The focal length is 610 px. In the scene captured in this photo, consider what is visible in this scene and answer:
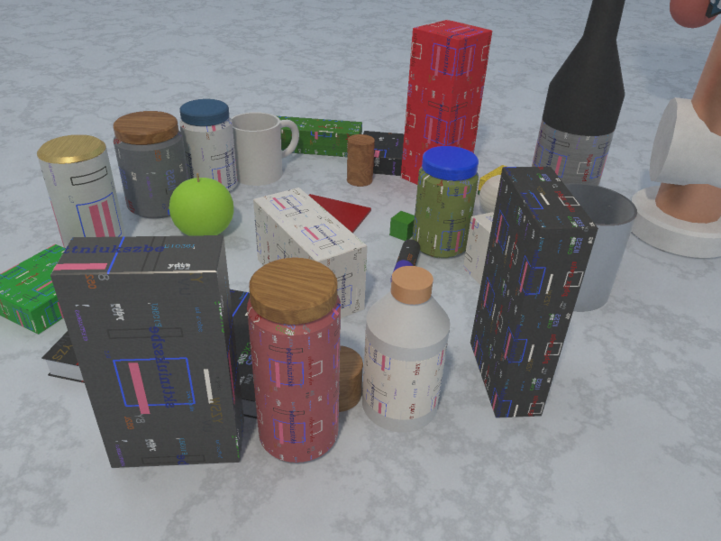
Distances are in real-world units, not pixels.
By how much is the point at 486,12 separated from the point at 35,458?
1694 millimetres

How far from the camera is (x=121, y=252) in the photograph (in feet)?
1.214

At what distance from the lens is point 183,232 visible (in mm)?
695

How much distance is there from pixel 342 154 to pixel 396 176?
0.097m

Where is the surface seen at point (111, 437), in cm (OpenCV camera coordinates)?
(-17.7, 11.9, 43.1)

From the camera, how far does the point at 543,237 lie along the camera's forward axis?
40.3cm

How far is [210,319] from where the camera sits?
378mm

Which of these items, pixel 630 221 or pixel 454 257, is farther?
pixel 454 257

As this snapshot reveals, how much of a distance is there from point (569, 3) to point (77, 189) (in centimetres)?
177.1

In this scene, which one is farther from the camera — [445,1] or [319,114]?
[445,1]

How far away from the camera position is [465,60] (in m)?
0.734

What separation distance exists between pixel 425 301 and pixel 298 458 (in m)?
0.150

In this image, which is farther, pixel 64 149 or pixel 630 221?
pixel 64 149

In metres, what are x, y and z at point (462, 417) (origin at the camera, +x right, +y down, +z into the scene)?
(0.085, 0.122, 0.503)

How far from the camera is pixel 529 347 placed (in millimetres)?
460

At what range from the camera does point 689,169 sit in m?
0.675

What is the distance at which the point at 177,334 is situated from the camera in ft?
1.255
